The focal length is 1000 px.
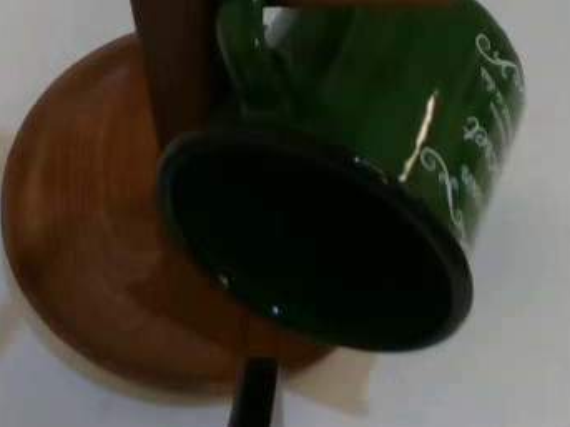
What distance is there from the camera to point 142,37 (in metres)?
0.267

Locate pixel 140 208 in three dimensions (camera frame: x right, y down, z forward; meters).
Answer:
(-0.053, -0.002, 0.369)

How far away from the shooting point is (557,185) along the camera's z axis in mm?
386

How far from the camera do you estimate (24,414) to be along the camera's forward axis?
346 millimetres

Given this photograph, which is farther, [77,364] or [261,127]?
[77,364]

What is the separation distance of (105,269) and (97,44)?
108 mm

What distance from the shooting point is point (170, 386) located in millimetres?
343

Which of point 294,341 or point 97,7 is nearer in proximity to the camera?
point 294,341

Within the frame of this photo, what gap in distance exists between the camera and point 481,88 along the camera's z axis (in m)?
0.263

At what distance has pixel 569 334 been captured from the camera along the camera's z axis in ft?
1.175

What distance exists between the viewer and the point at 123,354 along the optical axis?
0.344 m

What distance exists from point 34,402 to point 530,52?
9.40 inches

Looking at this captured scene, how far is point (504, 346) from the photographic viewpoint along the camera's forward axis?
356mm

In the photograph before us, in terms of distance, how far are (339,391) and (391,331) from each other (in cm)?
7.0

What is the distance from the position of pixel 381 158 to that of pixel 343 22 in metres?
0.044

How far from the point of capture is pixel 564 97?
40.5 cm

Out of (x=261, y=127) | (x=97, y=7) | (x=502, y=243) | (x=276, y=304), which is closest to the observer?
(x=261, y=127)

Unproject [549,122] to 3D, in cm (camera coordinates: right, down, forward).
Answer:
(10.6, -3.7, 39.9)

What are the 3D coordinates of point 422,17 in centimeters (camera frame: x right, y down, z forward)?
(3.6, -5.1, 26.1)

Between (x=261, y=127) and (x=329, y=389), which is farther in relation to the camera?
(x=329, y=389)

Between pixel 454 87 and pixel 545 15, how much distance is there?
18.7 centimetres

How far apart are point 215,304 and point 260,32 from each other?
0.136 meters

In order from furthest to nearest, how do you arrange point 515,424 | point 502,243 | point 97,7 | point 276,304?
point 97,7
point 502,243
point 515,424
point 276,304
